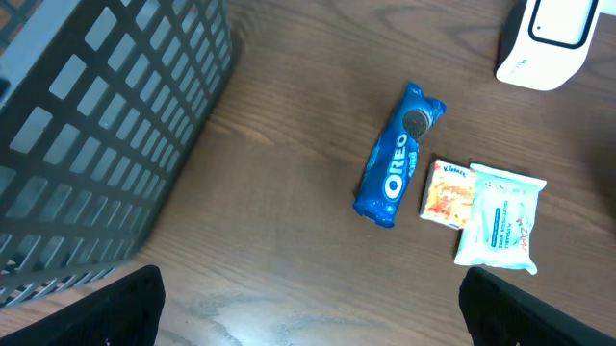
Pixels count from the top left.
Along the camera's viewing axis, the spot at pixel x=141, y=129 is 0.27 meters out.
Along the camera's viewing axis, the spot at pixel x=397, y=82 is 0.44 meters out.
Along the camera's viewing axis, the spot at pixel x=568, y=266 is 0.38 meters out.
Along the camera's viewing axis, the spot at pixel x=119, y=35 is 0.20 meters out.
Along the camera's viewing axis, the spot at pixel x=350, y=257 is 0.38 meters out.
